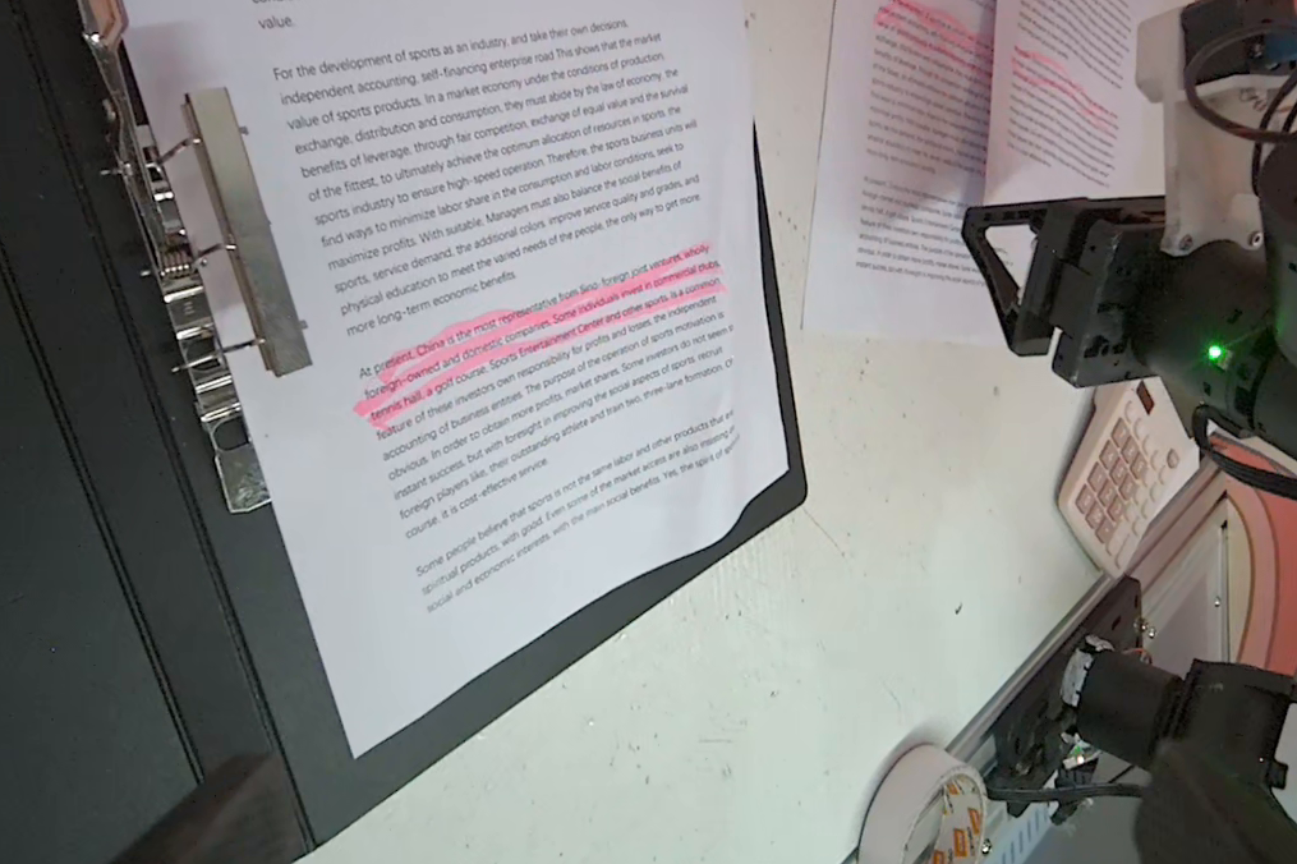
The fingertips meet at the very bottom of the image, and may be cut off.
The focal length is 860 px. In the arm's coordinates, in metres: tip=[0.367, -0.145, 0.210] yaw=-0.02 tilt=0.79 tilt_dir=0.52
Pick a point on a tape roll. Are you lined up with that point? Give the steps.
Tape roll: pixel (919, 849)
Where the gripper would land, going straight down: (236, 468)
Error right in the picture ≈ 0.320 m
Error up in the picture ≈ -0.251 m
Picture right, in the arm's axes = (cos(yaw), sin(yaw)) = (cos(-0.02), sin(-0.02)) = (1.000, -0.020)
Picture up, in the arm's axes = (-sin(yaw), cos(yaw)) = (0.020, 1.000)
Move = error right × picture right + error up × picture up = 0.320 × (1.000, -0.020) + (-0.251) × (0.020, 1.000) = (0.315, -0.257) m
Goal = tip + move = (0.367, -0.145) + (0.315, -0.257) = (0.682, -0.402) m
Distance to move = √(0.315² + (-0.257)²) = 0.407 m
Lined up (within 0.02 m)? 0.407 ≥ 0.02, so no
